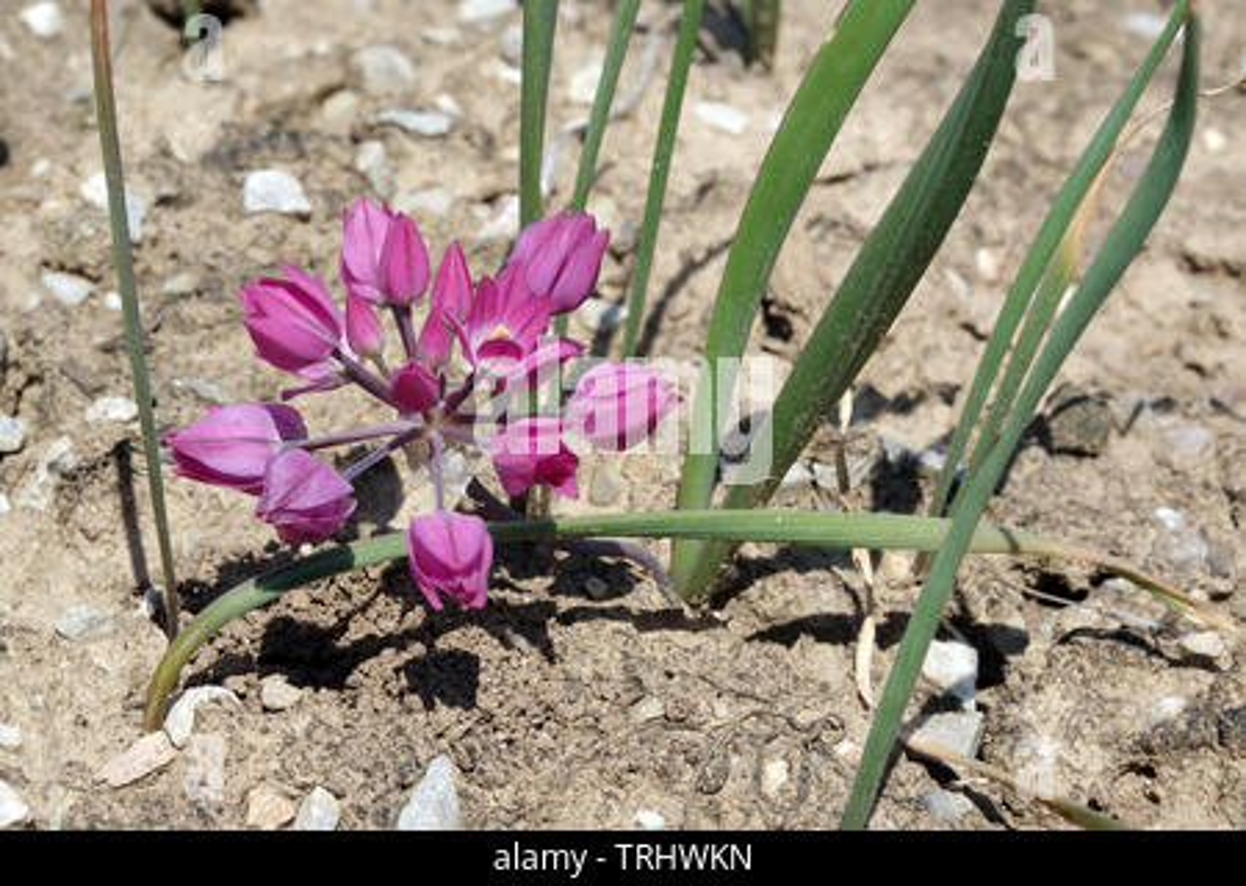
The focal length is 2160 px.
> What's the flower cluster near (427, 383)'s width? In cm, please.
approx. 5.3 centimeters
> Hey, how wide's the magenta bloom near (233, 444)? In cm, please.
approx. 1.0 centimeters
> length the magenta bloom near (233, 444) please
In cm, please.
approx. 1.4 centimeters
